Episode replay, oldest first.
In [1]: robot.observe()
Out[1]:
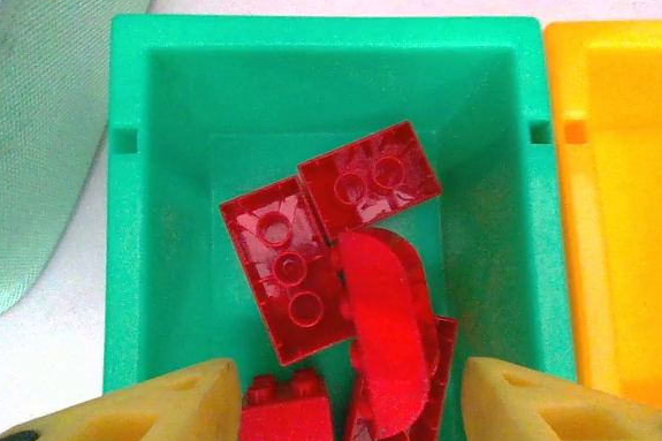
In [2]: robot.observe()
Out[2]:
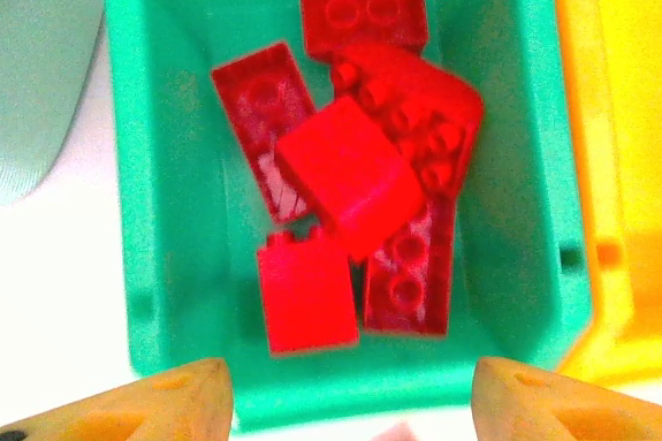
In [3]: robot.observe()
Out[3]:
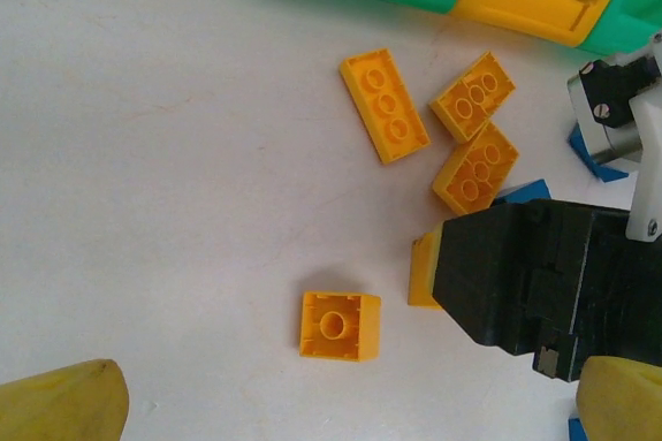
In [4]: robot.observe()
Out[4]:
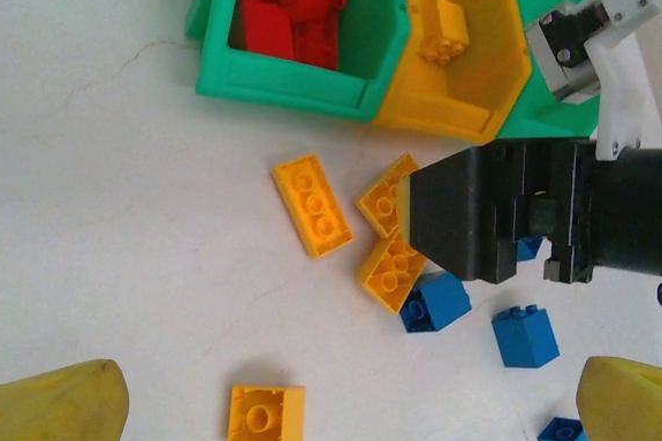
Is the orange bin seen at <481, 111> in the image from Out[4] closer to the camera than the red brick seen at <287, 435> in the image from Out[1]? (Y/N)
N
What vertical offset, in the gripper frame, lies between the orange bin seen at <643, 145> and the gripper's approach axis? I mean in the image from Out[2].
0.013 meters up
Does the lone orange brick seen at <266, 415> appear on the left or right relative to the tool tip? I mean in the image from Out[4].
left
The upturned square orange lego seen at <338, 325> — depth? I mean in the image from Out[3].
about 0.219 meters
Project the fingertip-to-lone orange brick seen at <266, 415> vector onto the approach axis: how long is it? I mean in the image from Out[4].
about 0.100 meters
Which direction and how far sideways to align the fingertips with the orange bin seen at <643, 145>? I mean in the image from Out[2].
0.130 meters right
